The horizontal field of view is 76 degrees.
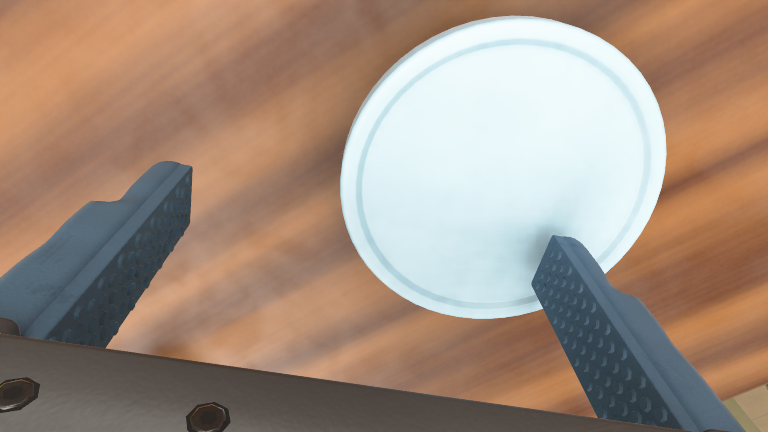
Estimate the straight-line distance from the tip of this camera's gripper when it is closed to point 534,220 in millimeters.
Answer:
55

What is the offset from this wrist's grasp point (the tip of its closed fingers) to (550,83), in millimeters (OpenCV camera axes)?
(52, -43, -10)

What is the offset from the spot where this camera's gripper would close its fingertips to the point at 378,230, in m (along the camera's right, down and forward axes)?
(0.001, 0.001, 0.012)

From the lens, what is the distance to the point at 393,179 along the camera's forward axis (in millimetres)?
156

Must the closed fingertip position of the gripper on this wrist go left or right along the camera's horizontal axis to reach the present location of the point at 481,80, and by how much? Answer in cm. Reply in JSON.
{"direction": "right", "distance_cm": 3.1}

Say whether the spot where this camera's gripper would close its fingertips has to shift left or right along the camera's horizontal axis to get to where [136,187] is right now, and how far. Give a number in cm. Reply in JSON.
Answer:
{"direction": "left", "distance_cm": 5.9}

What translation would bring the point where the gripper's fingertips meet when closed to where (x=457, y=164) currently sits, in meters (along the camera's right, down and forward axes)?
(0.026, -0.020, 0.001)

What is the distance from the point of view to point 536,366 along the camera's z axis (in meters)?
0.27

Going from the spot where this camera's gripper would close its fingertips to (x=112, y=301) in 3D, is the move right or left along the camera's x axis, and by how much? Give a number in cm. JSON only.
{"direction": "left", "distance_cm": 5.2}

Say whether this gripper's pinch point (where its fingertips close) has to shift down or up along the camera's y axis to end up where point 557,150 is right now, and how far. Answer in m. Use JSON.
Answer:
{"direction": "up", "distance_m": 0.025}

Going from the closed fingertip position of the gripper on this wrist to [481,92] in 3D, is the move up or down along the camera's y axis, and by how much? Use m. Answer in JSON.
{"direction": "up", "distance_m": 0.040}

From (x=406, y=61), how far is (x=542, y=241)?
0.08m

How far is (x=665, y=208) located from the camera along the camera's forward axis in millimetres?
224

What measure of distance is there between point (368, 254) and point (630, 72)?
9.7cm

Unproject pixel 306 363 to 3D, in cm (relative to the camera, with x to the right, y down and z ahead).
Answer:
(-4.2, 7.9, 26.3)

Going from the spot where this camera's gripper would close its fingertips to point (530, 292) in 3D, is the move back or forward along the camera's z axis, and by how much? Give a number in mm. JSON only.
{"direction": "forward", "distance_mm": 25}

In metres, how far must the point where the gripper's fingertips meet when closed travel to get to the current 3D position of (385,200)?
0.01

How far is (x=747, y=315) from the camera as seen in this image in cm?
25.5

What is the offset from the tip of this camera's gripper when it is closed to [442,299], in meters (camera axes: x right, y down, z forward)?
(0.024, 0.026, 0.025)

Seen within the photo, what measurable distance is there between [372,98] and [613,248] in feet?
0.32
